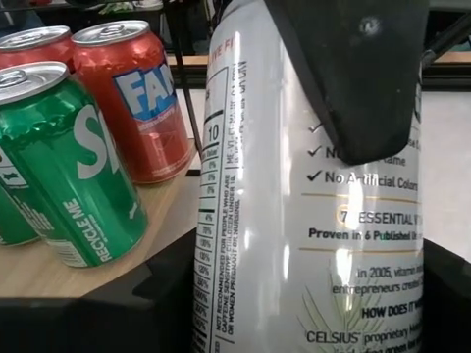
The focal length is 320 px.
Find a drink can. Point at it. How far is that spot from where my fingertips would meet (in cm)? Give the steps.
Where the fingertips would meet: at (286, 235), depth ≈ 11.0 cm
Drink can: at (309, 239), depth ≈ 6.2 cm
Forward = object depth - fingertip depth = 6.2 - 11.0 = -4.8 cm
Right of the fingertips ≈ 0.0 cm
Down from the fingertips ≈ -0.7 cm
Total distance = sqrt(forward^2 + right^2 + down^2) = sqrt((-4.8)^2 + 0.0^2 + (-0.7)^2) = 4.9 cm
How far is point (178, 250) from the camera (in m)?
0.082
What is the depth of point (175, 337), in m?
0.066
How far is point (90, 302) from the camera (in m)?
0.039
